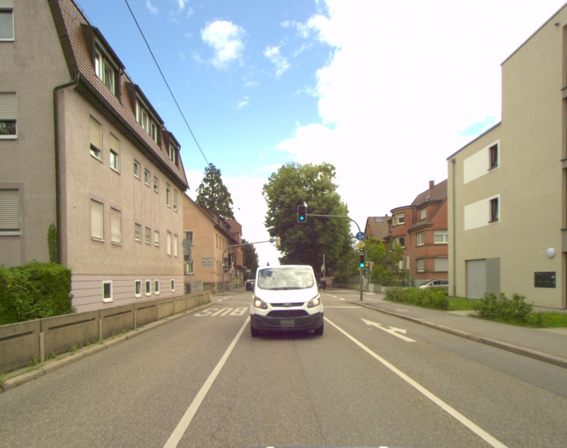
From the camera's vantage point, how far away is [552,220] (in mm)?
14923

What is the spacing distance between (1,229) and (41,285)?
2993mm

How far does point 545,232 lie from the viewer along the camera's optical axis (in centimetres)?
1521

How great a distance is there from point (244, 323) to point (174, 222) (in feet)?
34.9

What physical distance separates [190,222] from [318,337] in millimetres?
28258

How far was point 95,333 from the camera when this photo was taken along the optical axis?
7.62 m

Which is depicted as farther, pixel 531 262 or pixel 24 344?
pixel 531 262

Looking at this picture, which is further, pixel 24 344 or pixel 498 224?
pixel 498 224

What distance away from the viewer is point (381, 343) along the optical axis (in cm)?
832

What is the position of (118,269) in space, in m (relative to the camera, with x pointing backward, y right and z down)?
(-12.81, -6.50, 1.80)

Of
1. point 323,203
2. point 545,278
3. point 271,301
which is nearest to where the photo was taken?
point 271,301

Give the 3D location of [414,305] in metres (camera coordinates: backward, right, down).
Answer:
(-17.10, 6.76, 4.27)

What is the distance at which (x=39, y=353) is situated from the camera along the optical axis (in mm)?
5691

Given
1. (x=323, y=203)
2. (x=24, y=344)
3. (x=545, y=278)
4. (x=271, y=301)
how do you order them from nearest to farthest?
(x=24, y=344) < (x=271, y=301) < (x=545, y=278) < (x=323, y=203)

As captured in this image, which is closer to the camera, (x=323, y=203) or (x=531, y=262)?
(x=531, y=262)

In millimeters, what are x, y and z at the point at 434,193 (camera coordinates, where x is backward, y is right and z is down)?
(-42480, 18097, -3301)

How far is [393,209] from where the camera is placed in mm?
41892

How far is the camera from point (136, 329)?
9946 mm

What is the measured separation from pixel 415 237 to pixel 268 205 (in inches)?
836

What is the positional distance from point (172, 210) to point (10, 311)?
13517 millimetres

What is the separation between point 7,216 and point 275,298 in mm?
8334

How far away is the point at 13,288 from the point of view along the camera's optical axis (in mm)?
7244

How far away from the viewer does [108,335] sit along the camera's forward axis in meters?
8.23
